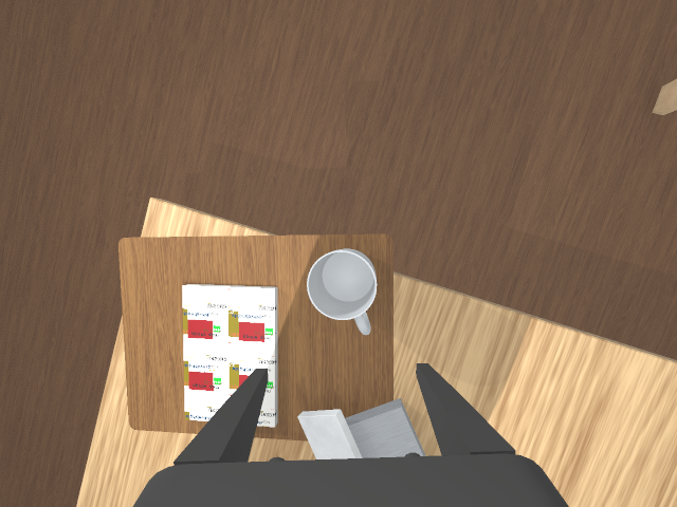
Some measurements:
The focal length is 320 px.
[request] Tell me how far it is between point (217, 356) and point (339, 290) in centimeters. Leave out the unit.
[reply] 19.9
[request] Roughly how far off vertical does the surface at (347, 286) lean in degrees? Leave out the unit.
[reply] 90
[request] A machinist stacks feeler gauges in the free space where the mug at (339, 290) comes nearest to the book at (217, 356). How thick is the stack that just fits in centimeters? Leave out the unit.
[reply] 6.3
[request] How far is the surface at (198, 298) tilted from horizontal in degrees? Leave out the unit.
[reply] 0
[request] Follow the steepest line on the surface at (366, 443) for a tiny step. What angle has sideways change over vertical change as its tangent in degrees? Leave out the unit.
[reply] 90
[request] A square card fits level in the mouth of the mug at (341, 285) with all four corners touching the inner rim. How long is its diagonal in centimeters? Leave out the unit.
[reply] 7.6
